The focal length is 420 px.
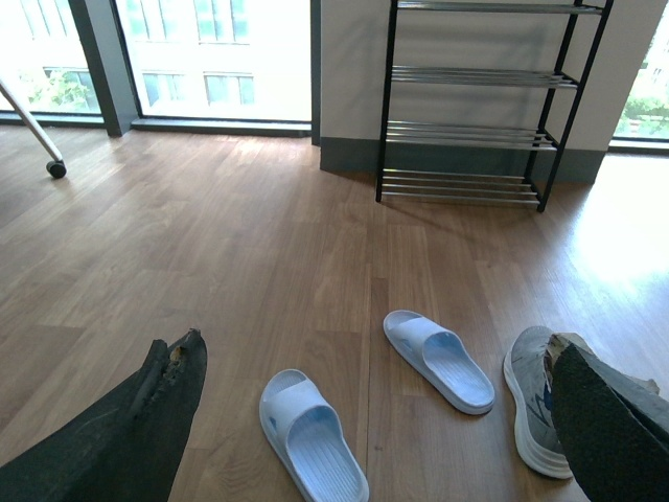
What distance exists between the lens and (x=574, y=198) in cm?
128.4

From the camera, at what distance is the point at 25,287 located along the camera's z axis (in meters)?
0.909

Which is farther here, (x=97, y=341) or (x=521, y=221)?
(x=521, y=221)

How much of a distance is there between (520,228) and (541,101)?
454 millimetres

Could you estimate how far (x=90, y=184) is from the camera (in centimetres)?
140.3

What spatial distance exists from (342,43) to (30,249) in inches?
40.03

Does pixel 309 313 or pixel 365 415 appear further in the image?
pixel 309 313

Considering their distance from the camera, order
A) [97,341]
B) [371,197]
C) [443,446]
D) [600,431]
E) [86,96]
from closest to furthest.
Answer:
[600,431] < [443,446] < [97,341] < [371,197] < [86,96]

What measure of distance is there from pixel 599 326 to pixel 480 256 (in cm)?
29.4

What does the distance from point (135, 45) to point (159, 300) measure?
1.492 m

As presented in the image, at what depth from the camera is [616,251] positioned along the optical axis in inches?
40.20

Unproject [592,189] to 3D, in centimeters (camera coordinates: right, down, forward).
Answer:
(83.4, -21.4, 133.4)

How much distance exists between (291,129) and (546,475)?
1.564 m

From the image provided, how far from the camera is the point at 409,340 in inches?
28.89

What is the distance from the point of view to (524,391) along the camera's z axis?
0.659 metres

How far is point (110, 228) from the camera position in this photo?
113.5cm

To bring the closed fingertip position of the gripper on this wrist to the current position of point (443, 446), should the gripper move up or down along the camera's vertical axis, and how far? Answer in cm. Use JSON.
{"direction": "down", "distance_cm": 26.2}

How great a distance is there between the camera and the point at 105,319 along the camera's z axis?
2.695 ft

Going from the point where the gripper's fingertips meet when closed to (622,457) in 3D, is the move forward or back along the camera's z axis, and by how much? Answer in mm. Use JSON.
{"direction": "back", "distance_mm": 26}

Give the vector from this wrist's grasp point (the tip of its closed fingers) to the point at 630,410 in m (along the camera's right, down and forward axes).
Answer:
(0.044, 0.006, -0.028)

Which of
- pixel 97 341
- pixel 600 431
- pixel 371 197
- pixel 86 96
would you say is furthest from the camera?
pixel 86 96

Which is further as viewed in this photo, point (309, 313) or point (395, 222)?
point (395, 222)

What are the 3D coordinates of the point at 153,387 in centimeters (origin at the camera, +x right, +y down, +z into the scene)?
(-3.4, 2.4, 7.7)

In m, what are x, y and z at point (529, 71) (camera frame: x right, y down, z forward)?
(0.580, -0.546, 1.224)

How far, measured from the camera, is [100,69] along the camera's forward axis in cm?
170.7

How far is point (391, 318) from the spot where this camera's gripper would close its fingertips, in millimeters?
711

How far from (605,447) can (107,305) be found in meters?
0.939
